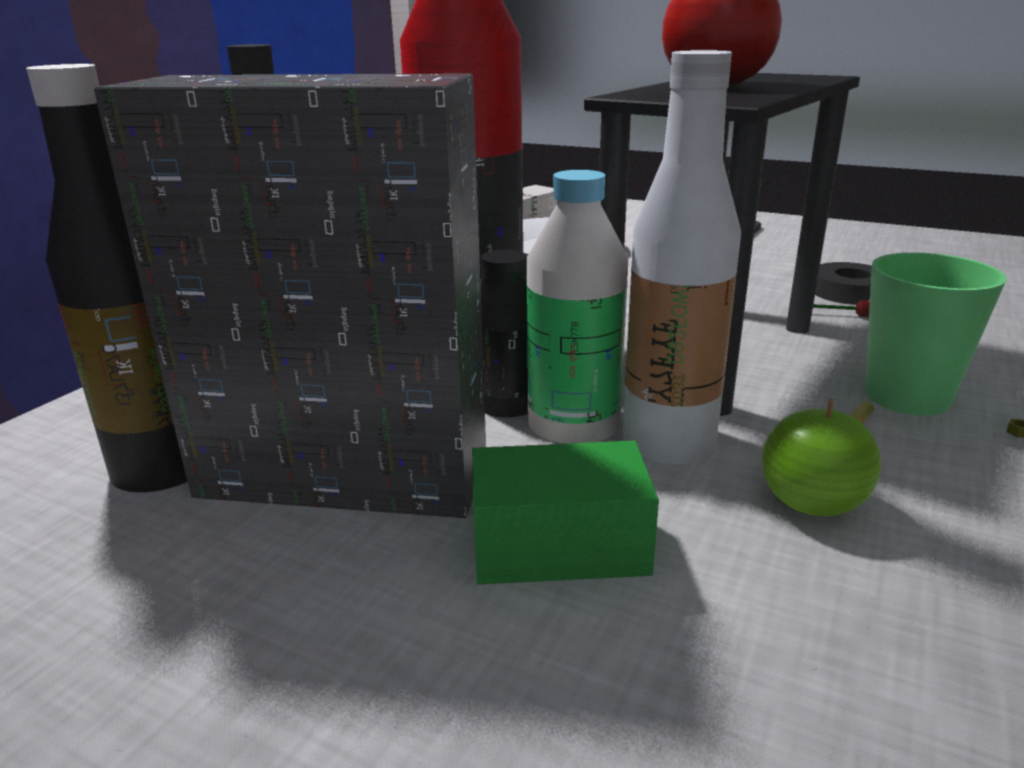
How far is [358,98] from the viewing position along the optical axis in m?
0.337

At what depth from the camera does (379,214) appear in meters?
0.359

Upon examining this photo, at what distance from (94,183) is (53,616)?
8.40 inches

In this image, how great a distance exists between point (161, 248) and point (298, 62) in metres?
0.739

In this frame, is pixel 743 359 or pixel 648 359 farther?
pixel 743 359

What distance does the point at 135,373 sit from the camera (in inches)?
16.80

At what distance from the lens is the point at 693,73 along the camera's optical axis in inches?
15.46

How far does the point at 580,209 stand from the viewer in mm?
451

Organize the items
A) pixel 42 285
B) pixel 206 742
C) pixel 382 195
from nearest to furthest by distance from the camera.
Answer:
pixel 206 742 → pixel 382 195 → pixel 42 285

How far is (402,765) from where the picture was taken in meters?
0.291

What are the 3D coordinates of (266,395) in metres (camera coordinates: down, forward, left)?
(0.006, 0.412, 0.130)

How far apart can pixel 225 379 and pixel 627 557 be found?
0.228 metres

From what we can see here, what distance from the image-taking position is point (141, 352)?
0.424m

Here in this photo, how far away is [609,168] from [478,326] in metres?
0.155

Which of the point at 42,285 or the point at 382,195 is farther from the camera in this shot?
the point at 42,285

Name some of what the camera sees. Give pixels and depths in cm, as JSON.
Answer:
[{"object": "bottle", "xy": [576, 316], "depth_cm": 46.1}, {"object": "cup", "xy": [925, 327], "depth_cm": 49.3}]

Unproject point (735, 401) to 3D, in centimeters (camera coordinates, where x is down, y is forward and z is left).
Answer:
(1.2, 54.9, -15.8)

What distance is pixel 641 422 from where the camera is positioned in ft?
1.557
